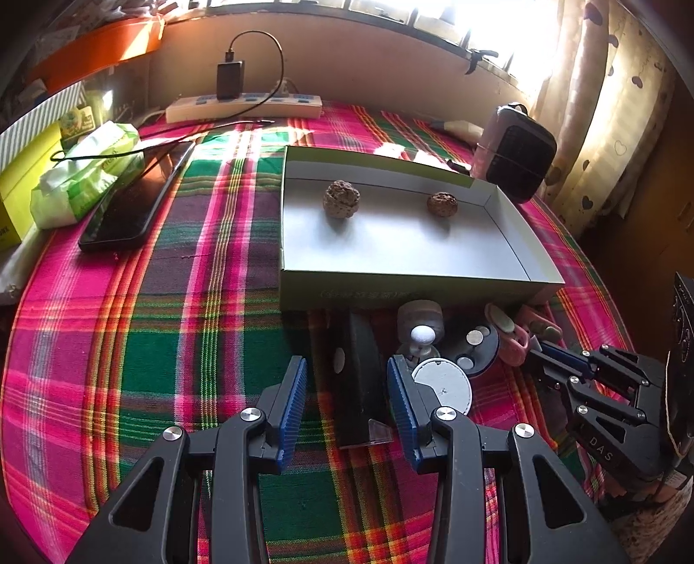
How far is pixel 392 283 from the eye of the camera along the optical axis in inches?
5.66

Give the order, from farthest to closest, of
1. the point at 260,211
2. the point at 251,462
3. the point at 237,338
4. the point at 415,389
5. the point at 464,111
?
the point at 464,111
the point at 260,211
the point at 237,338
the point at 415,389
the point at 251,462

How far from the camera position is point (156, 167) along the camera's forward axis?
0.675ft

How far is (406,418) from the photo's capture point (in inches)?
3.21

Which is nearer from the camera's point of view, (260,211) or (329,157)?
(260,211)

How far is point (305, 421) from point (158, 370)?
8.4 centimetres

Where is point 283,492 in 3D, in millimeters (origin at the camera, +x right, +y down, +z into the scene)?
(-30, 92, 98)

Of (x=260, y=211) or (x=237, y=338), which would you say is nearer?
(x=237, y=338)

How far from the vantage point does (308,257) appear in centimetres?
17.9

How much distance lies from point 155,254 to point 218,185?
0.091 meters

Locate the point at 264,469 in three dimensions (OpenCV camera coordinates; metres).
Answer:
(-0.024, 0.052, 0.065)

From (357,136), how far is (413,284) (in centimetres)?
29.7

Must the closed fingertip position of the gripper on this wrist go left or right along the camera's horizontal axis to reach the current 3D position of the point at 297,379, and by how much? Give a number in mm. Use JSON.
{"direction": "left", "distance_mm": 19}

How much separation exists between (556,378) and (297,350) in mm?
173

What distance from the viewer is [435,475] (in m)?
0.114

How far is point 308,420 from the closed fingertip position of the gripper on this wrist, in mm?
34

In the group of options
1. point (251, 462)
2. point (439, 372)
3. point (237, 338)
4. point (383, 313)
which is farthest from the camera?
point (383, 313)

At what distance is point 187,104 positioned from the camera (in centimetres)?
28.6

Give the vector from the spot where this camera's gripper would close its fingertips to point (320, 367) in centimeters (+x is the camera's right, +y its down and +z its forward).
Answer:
(-1.4, 0.4, 0.8)

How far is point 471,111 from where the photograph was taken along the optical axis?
0.495 m

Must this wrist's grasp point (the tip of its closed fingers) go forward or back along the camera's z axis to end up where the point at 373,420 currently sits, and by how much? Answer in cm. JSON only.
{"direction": "back", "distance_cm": 2.9}

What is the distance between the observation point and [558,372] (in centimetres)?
14.0

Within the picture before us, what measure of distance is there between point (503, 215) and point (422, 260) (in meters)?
0.147

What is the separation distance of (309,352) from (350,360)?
33 millimetres

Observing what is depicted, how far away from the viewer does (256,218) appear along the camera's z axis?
19.3cm

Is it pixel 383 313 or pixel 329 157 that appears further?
pixel 329 157

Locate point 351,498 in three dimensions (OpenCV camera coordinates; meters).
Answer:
(0.002, 0.098, 0.101)
